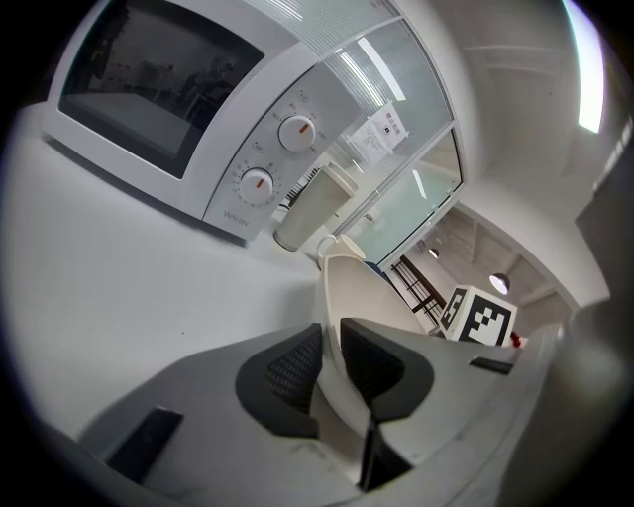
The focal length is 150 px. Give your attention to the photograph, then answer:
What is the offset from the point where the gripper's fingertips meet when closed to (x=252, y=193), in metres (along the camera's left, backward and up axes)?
(0.091, -0.045, 0.118)

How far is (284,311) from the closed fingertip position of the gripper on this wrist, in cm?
10.3

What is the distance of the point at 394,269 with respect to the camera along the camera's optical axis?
325.0 centimetres

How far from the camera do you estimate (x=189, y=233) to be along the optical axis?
151 millimetres

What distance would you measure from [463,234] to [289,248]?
4.63 meters

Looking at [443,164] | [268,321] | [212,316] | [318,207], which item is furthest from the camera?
[443,164]

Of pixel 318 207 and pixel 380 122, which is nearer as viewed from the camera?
pixel 318 207

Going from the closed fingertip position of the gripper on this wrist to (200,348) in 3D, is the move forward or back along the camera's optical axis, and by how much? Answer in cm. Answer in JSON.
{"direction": "back", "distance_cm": 2.3}

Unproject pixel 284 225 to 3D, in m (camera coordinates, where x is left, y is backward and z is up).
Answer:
(0.081, -0.292, 0.050)

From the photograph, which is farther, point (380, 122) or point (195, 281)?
point (380, 122)

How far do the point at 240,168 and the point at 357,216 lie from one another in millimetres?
1336

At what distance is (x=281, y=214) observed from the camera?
0.42 meters

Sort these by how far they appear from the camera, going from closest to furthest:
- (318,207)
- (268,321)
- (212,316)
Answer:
(212,316)
(268,321)
(318,207)

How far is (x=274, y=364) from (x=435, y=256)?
5046 mm

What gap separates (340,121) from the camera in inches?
5.70

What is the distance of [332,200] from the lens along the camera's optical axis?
0.27 metres

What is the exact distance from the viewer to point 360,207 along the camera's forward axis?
53.98 inches

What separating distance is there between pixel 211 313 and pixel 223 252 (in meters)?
0.09

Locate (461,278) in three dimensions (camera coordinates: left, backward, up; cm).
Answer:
(-375.3, -326.5, -80.0)

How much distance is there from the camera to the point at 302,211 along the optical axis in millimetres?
275

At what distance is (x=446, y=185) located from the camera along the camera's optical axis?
160.1 cm

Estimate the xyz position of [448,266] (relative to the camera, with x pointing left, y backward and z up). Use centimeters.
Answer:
(-351.8, -357.5, -48.7)

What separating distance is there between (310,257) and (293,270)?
0.305ft

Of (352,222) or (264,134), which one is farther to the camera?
(352,222)

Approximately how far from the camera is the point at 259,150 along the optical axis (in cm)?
13.8

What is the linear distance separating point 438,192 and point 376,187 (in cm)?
109.6

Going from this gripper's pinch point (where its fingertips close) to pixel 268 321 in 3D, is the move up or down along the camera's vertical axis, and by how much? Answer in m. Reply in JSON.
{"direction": "down", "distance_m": 0.030}
